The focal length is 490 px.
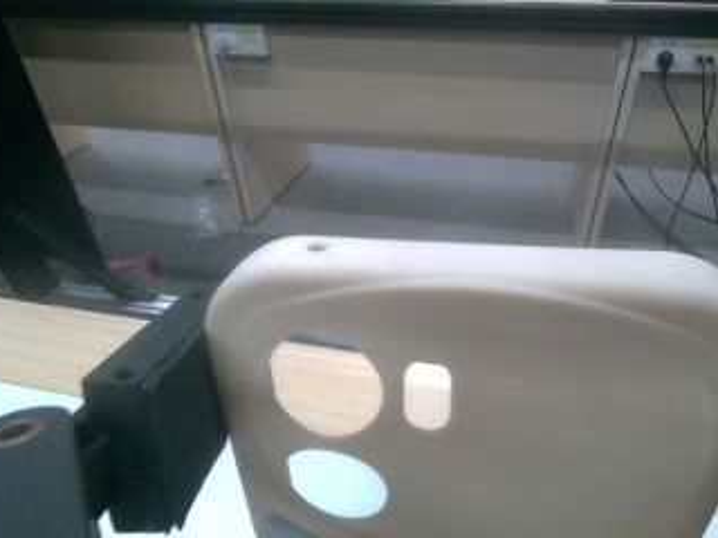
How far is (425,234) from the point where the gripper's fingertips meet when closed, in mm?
1639

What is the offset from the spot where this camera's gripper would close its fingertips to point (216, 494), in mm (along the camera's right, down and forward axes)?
(-101, 123, 177)

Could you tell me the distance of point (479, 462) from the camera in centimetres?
7.6

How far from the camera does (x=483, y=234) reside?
5.617ft

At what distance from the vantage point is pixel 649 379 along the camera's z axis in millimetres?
64

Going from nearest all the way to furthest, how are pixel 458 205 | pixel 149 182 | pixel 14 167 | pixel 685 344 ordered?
pixel 685 344
pixel 14 167
pixel 458 205
pixel 149 182

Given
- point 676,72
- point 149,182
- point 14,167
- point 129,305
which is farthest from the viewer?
point 149,182

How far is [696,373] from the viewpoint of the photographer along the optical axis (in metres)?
0.062

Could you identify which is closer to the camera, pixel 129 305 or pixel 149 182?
pixel 129 305

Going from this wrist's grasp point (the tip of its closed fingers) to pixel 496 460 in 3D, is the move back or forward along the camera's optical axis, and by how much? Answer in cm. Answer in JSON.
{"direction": "back", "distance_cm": 3.6}

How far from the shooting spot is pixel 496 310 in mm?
65

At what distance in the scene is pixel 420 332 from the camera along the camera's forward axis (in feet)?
0.226

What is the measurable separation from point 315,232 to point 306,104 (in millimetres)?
455

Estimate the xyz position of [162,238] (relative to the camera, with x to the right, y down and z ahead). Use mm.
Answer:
(-693, -108, 1809)

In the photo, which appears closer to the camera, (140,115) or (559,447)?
(559,447)

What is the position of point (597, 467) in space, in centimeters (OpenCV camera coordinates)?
(3.7, 3.1, 7.1)

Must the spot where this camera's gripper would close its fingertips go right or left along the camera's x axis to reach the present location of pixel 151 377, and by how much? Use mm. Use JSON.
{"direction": "left", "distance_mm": 48}

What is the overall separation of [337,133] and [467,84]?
0.440 meters

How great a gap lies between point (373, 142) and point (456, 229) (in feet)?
1.463

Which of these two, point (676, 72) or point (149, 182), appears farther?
point (149, 182)

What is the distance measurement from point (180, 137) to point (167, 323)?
2.732 meters

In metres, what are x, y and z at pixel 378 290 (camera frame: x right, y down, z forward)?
(0.003, 0.003, 0.068)

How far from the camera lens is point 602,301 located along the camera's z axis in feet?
0.202

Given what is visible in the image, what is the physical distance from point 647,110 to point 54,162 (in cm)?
152.9

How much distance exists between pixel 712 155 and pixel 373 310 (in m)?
1.538

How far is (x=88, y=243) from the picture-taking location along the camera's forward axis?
1.415 metres

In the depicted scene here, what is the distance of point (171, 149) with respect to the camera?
249.5cm
